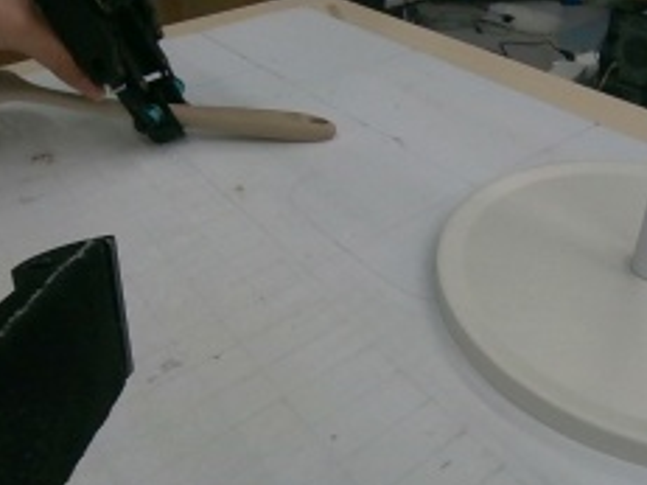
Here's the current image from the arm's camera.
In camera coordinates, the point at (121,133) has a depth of 46 cm.
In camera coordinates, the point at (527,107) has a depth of 46 cm.
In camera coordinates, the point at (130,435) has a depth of 25 cm.
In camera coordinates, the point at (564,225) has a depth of 32 cm.
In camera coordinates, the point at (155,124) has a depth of 42 cm.
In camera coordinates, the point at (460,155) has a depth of 41 cm.
